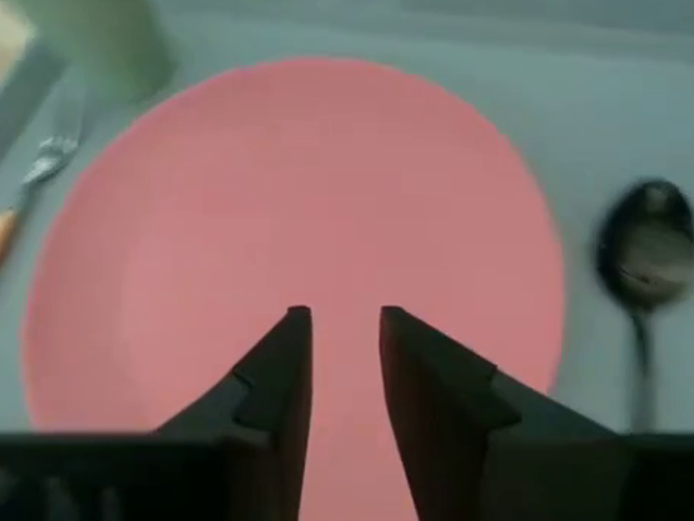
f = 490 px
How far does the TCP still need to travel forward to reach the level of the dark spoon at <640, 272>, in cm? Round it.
approx. 8 cm
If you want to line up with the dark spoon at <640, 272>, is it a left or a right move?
right
